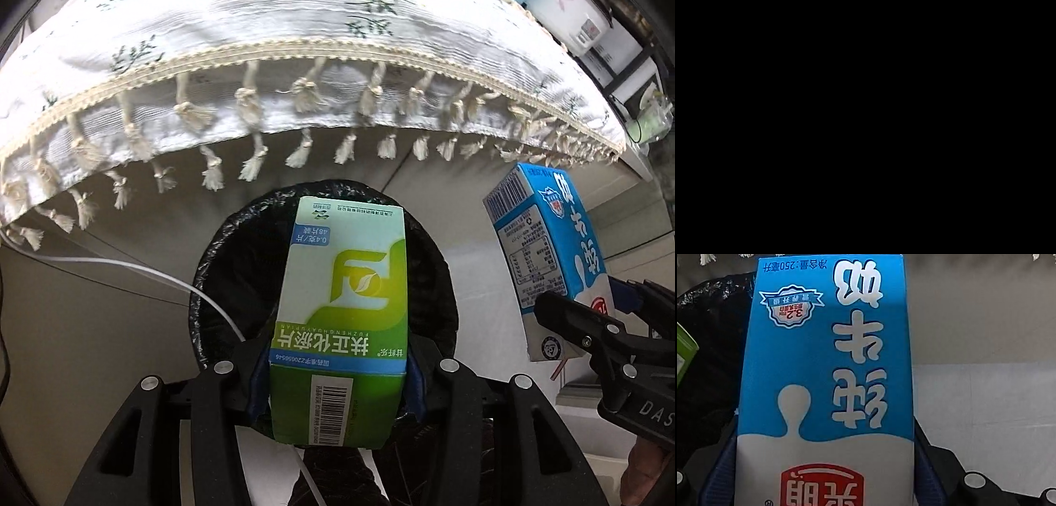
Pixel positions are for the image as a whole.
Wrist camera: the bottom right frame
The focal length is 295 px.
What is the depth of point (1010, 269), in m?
0.274
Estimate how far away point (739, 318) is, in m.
0.339
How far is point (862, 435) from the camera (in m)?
0.096
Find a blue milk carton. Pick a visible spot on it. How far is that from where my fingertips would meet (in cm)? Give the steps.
Where the fingertips would meet: pixel (829, 430), depth ~ 12.9 cm
Blue milk carton: pixel (829, 381), depth ~ 10.3 cm
Ahead = object depth - fingertip depth = 10.3 - 12.9 = -2.6 cm
Right of the fingertips ~ 0.0 cm
Down from the fingertips ~ -2.5 cm
Straight-line distance = sqrt(ahead**2 + right**2 + down**2) = sqrt((-2.6)**2 + 0.0**2 + (-2.5)**2) = 3.6 cm
